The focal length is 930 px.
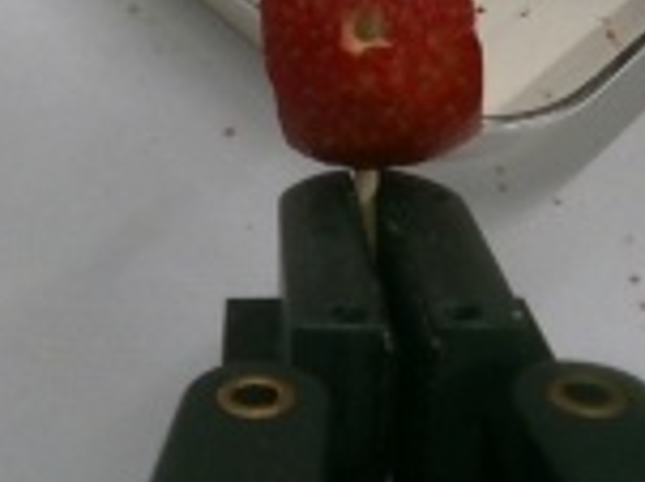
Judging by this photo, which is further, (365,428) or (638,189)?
(638,189)

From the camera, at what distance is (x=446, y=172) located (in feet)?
0.529

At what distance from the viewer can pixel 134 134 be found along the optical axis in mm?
156

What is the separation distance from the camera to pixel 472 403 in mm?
75

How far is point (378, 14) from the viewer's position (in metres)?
0.083

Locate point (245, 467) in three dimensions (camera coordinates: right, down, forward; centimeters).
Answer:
(-0.5, 1.5, 6.4)

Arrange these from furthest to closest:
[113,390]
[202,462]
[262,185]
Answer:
[262,185] > [113,390] > [202,462]

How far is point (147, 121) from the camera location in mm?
158

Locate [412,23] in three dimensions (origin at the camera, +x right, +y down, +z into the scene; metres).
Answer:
(0.008, -0.020, 0.084)

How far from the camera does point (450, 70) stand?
0.087 metres

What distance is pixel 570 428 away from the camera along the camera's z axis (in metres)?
0.067

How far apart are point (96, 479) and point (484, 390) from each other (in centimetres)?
7.1

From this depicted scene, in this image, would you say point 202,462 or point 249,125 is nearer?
point 202,462

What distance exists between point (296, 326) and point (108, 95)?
9.6 cm

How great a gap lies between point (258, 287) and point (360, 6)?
2.74 inches

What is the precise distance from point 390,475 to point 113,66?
0.341 feet

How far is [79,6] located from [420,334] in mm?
117

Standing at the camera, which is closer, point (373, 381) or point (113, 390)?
point (373, 381)

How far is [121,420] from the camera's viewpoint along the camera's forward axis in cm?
13.2

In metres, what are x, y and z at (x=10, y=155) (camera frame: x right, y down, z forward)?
(-0.052, -0.014, 0.151)

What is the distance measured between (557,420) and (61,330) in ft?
0.291

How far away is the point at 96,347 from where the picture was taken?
136mm

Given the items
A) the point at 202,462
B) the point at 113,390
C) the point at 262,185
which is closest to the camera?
the point at 202,462
